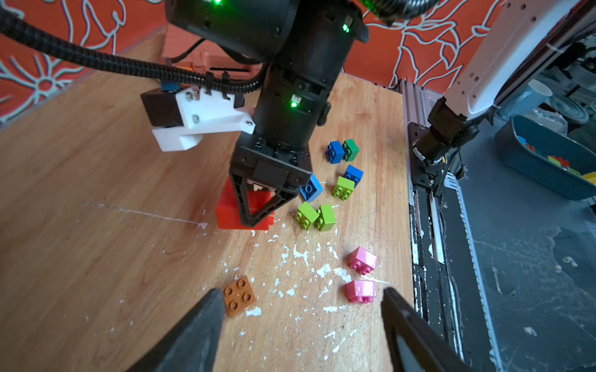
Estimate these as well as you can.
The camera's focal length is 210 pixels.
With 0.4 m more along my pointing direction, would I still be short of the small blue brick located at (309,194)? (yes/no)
no
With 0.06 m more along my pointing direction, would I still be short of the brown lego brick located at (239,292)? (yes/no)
yes
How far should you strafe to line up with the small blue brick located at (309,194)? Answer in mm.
right by 14 mm
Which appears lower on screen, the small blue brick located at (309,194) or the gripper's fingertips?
the gripper's fingertips
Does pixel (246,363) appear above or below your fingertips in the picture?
below
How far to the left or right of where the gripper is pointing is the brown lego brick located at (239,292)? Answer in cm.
left by 7.9 cm
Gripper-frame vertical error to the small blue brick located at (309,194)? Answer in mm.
down by 101 mm
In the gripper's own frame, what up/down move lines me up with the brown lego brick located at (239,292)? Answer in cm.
down by 15.2 cm
